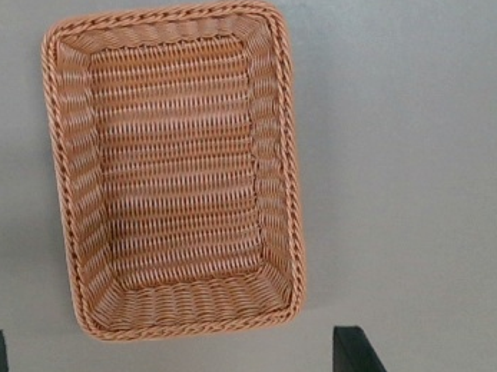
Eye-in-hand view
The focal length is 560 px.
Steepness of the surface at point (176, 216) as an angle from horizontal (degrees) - 1 degree
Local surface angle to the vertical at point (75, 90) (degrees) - 25 degrees
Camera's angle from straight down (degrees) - 14 degrees
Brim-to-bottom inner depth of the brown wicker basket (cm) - 5.8 cm
